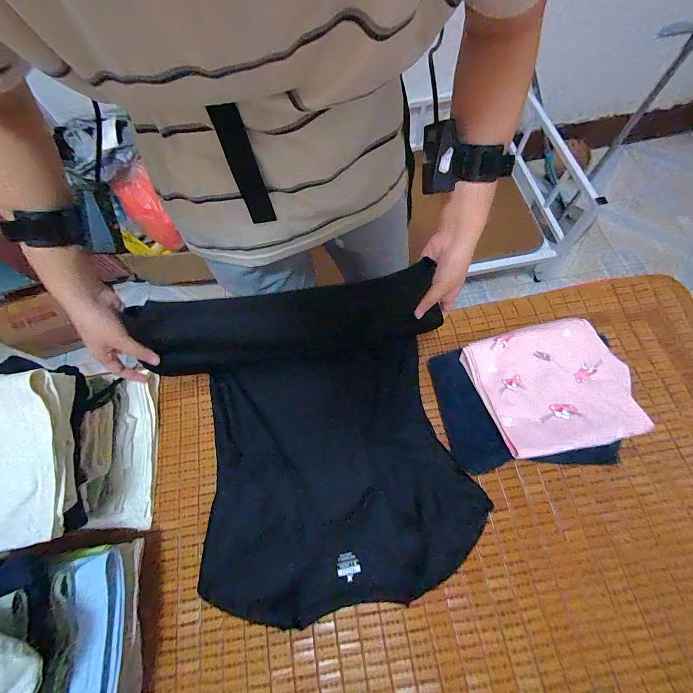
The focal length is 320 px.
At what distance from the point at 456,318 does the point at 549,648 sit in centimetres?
50.1

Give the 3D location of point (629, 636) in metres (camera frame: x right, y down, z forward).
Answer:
(0.386, 0.396, 0.434)

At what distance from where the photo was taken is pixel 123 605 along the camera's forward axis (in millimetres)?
403

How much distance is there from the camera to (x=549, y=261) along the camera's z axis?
1.20 meters

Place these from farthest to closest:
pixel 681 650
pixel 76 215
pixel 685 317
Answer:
pixel 685 317, pixel 681 650, pixel 76 215

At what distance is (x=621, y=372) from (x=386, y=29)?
52.5cm

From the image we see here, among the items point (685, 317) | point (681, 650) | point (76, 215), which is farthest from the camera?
point (685, 317)

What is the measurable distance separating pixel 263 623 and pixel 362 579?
14.8 centimetres

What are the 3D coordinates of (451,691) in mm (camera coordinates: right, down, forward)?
(138, 454, 420)

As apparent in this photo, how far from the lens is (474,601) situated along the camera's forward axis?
455 millimetres

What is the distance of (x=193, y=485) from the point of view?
1.721 ft

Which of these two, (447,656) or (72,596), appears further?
(447,656)

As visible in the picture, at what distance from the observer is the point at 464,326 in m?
0.60

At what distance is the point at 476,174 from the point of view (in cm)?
36.4

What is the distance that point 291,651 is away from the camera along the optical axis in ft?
1.46

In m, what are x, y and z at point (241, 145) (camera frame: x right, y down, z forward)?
(-0.113, -0.217, 0.343)

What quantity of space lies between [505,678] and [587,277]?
4.145 feet

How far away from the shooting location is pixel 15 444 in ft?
1.28

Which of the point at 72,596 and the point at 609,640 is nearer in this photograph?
the point at 72,596

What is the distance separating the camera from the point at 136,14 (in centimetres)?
17.3

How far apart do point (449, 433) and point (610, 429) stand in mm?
212

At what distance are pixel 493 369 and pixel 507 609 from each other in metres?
0.34

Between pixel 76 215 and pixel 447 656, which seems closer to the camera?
pixel 76 215
